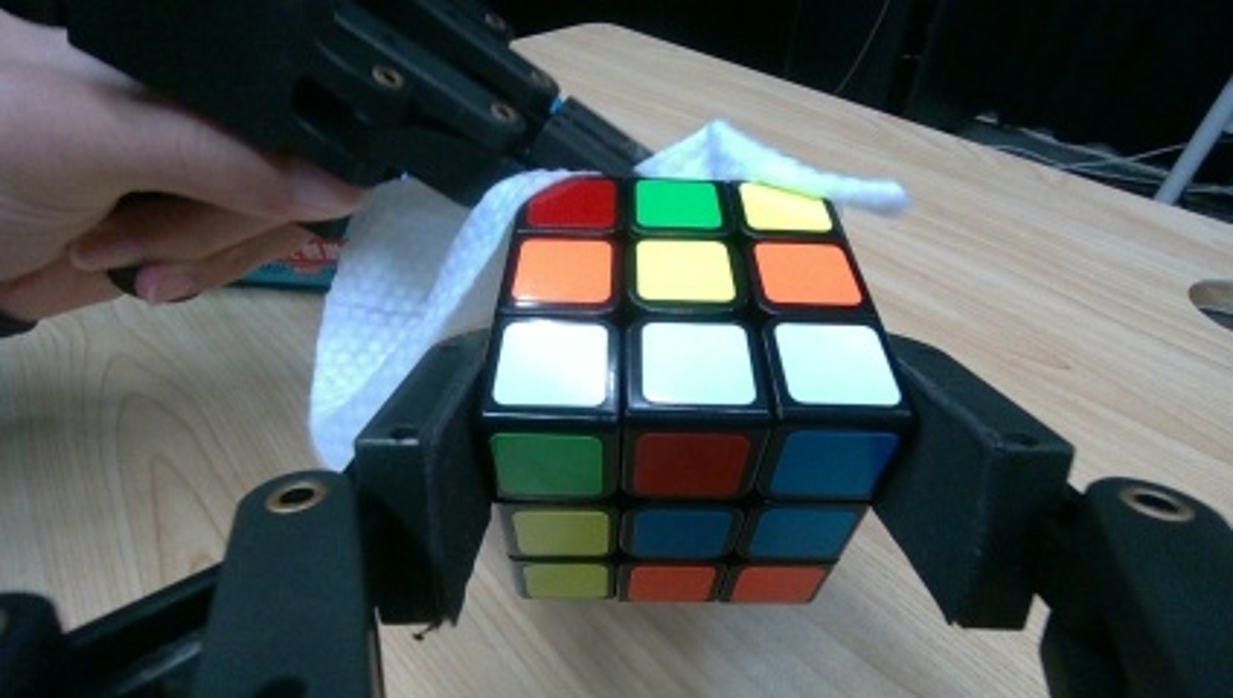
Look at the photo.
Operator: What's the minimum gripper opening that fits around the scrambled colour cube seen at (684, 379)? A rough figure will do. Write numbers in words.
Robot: Five centimetres.
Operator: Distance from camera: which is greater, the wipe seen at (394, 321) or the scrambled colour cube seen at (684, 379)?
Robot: The wipe.
